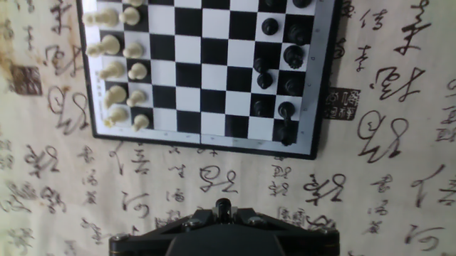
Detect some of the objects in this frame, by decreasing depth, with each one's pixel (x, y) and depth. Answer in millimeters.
white chess piece: [140, 121]; 300 mm
white chess piece: [117, 114]; 299 mm
white chess piece: [137, 97]; 290 mm
white chess piece: [116, 94]; 289 mm
white chess piece: [115, 69]; 283 mm
black and white chessboard: [219, 77]; 282 mm
white chess piece: [138, 71]; 279 mm
black chess piece: [260, 107]; 273 mm
white chess piece: [133, 50]; 273 mm
white chess piece: [109, 44]; 272 mm
black chess piece: [265, 80]; 266 mm
white chess piece: [107, 17]; 265 mm
white chess piece: [130, 16]; 264 mm
black chess piece: [261, 65]; 263 mm
black chess piece: [294, 87]; 259 mm
black chess piece: [269, 27]; 253 mm
black chess piece: [298, 34]; 245 mm
black chess piece: [293, 55]; 238 mm

